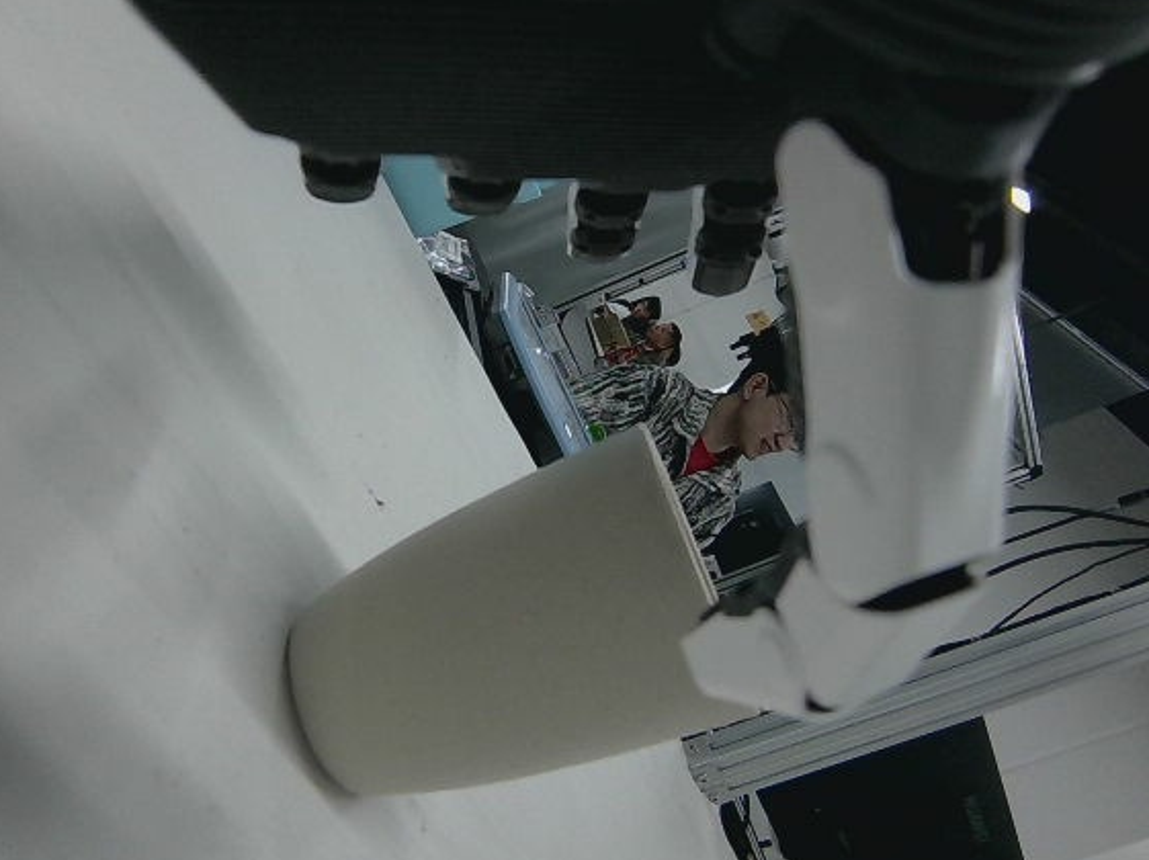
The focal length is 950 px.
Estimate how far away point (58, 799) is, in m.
0.150
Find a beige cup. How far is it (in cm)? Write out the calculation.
Location: (502, 646)
Opposite edges: (458, 512), (545, 768)
Apparent size = sqrt((545 - 458)^2 + (768 - 512)^2) = 270 px
Actual size ≈ 6.1 cm
Distance from the camera = focal length * actual size / apparent size = 950 * 6.1 / 270 = 21.5 cm
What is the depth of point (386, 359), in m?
0.419
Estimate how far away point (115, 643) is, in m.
0.177
